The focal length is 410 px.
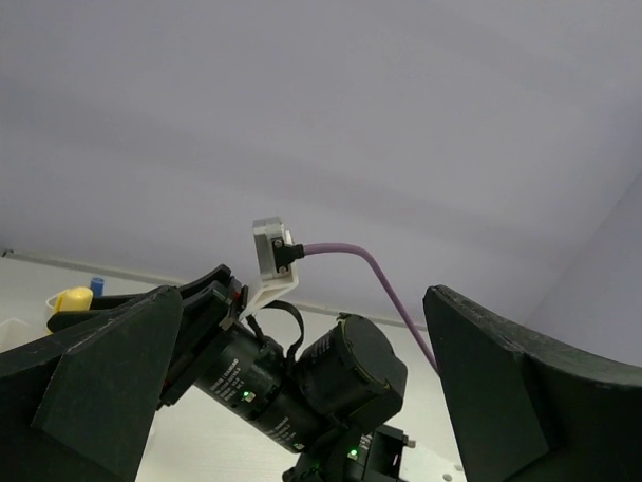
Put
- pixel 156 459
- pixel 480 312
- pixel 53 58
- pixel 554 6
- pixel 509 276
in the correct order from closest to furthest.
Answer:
pixel 480 312
pixel 156 459
pixel 53 58
pixel 554 6
pixel 509 276

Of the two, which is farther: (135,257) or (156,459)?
(135,257)

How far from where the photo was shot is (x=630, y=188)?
0.920 metres

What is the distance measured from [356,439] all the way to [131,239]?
599 mm

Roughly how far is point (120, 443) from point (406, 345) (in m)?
0.837

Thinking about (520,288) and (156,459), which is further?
(520,288)

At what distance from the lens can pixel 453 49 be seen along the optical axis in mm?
698

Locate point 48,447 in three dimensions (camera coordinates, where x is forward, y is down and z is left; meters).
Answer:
(0.078, 0.040, 0.053)

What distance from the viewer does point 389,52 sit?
2.229 ft

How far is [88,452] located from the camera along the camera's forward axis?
91 millimetres

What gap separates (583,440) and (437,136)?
0.764m

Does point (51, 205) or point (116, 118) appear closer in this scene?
point (116, 118)

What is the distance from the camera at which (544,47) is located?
0.727m

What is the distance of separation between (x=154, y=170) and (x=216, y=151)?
110 millimetres

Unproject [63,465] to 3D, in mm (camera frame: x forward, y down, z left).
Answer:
(83, 46, 53)

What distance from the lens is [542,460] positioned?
74 millimetres

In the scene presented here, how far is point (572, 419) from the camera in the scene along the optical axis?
64 mm

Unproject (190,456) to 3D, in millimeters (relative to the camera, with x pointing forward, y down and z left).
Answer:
(503, 267, 162)

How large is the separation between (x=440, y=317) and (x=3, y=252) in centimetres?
82.5

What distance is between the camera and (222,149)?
70.2 cm

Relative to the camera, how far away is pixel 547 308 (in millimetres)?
1050

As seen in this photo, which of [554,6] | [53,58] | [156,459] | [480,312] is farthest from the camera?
[554,6]

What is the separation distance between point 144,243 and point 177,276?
0.093 meters
